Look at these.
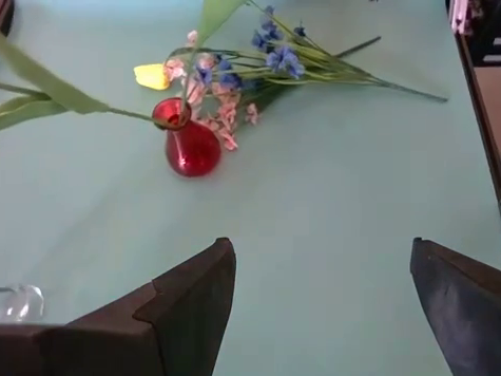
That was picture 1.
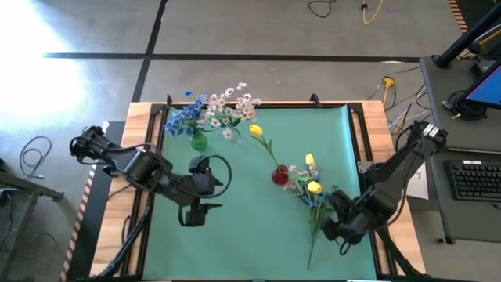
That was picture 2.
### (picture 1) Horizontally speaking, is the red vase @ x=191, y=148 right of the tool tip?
no

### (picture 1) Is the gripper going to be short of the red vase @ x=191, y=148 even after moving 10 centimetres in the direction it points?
yes

